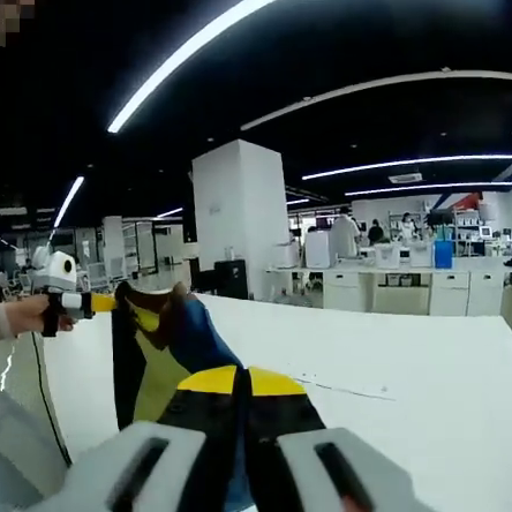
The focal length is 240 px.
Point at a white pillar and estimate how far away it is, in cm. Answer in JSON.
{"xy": [241, 218], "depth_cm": 310.8}
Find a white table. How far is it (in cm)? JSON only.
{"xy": [420, 345], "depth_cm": 58.1}
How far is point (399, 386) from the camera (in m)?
0.424
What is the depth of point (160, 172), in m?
4.225
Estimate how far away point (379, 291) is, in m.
3.891
